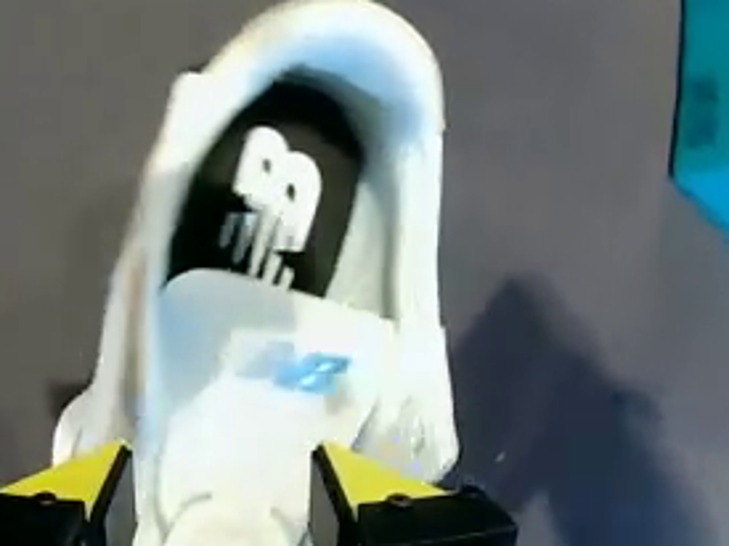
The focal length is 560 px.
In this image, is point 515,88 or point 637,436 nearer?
point 515,88

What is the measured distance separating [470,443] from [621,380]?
0.365 ft

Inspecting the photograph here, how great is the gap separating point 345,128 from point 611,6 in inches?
9.31

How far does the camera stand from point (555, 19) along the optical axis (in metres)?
0.290

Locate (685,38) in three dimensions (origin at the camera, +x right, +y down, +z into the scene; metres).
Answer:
(0.244, -0.158, 0.332)

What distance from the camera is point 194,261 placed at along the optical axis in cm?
18.8

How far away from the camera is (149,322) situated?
13.3 cm

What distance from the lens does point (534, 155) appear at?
28.1cm

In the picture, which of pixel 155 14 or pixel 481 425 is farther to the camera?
pixel 481 425

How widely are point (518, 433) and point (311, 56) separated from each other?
0.738ft

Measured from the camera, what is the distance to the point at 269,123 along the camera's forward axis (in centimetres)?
19.0

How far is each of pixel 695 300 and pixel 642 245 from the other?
0.238ft

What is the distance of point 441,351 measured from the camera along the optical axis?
0.521 feet

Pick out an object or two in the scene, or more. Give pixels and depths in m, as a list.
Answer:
- dark insole (266, 202): 0.191 m

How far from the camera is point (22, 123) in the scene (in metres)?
0.194

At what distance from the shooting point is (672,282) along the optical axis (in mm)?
326

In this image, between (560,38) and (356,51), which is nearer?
(356,51)

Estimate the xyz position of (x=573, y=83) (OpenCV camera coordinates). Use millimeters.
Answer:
(125, -104, 293)
